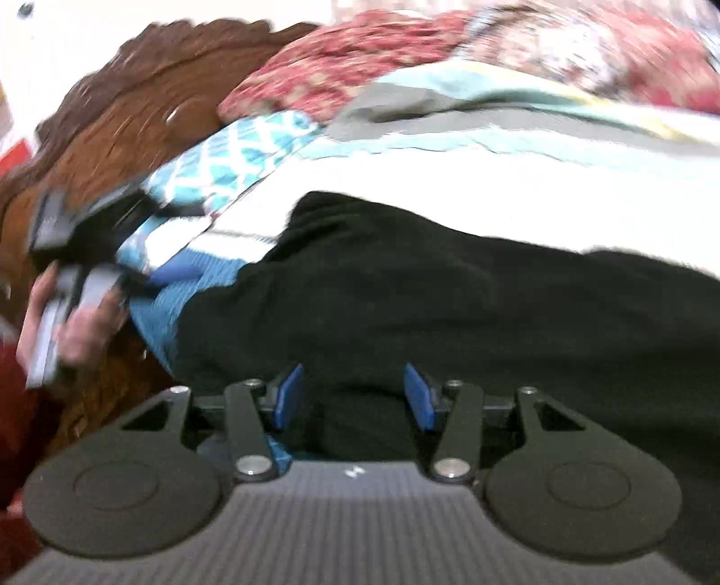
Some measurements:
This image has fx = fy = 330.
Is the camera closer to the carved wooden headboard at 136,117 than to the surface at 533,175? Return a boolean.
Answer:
false
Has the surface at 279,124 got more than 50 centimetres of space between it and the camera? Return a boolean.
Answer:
true
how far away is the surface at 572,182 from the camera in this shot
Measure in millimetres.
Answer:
312 millimetres
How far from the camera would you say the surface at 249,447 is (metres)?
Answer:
0.060 metres
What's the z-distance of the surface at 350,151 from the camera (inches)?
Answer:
25.5 inches
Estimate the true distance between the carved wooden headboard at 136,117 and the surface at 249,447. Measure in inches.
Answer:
42.5 inches
